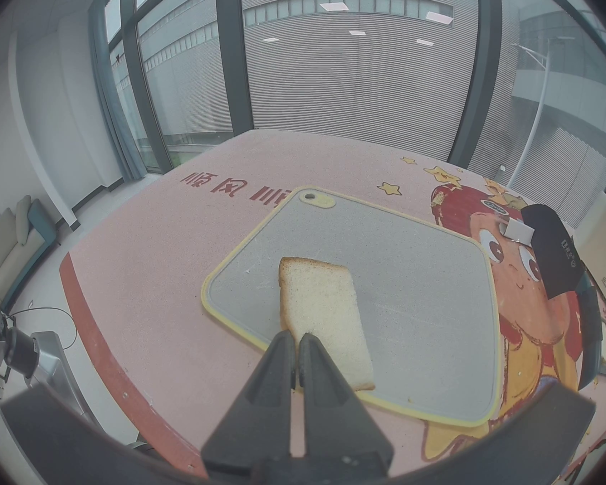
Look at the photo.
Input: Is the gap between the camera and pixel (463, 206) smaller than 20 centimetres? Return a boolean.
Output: false
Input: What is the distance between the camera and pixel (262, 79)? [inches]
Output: 40.3 inches, roughly.
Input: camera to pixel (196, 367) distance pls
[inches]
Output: Somewhere near 4.2 inches.
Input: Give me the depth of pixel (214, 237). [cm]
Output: 19.7 centimetres or so.
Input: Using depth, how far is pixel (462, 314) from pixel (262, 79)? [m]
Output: My estimate is 1.558 metres.
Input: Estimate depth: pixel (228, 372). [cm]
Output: Estimated at 10.7 centimetres.
